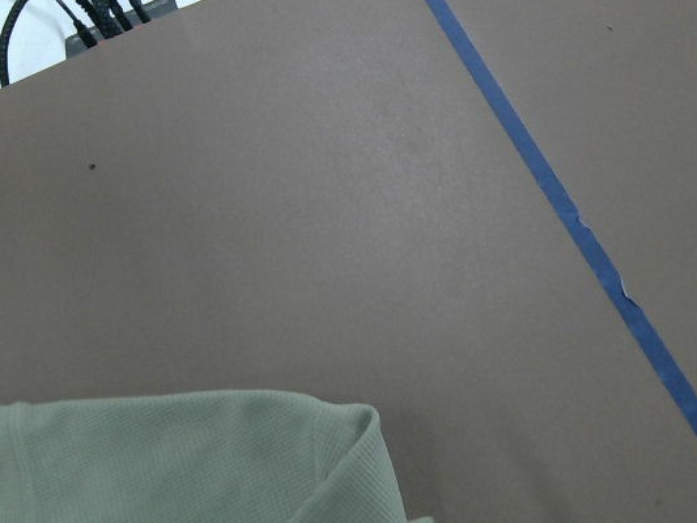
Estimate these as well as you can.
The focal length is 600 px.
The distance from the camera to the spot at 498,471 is 26.0cm.
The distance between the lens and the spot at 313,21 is 35.6cm.
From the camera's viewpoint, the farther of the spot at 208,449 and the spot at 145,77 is the spot at 145,77.
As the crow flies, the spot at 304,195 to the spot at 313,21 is 11.3cm.
